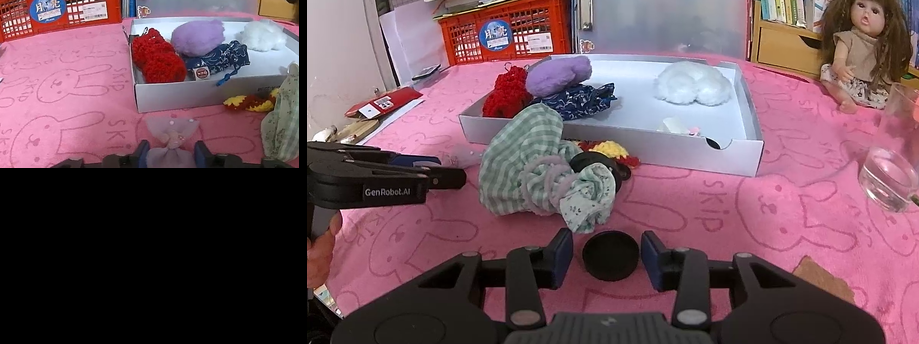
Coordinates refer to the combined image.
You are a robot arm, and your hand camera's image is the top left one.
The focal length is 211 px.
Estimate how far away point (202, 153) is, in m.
0.111
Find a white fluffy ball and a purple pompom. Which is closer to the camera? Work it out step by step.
White fluffy ball: at (263, 36), depth ≈ 32.6 cm
Purple pompom: at (197, 36), depth ≈ 24.5 cm
Compare the depths: 24.5 < 32.6
Answer: purple pompom
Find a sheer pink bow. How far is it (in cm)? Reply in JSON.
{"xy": [171, 142], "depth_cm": 17.6}
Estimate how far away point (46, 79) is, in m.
0.267
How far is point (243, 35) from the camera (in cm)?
35.2
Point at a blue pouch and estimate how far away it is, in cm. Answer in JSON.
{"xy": [219, 60], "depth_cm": 25.2}
